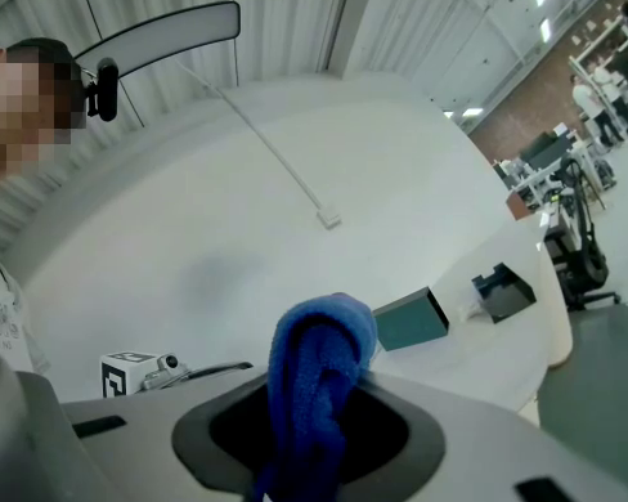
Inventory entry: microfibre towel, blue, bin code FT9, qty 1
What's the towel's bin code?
Bin code FT9

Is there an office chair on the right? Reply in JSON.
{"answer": "yes"}

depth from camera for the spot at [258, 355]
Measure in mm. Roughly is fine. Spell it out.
six hundred fifty-five millimetres

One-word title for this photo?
Workshop

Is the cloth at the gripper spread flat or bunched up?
It is bunched up and folded over.

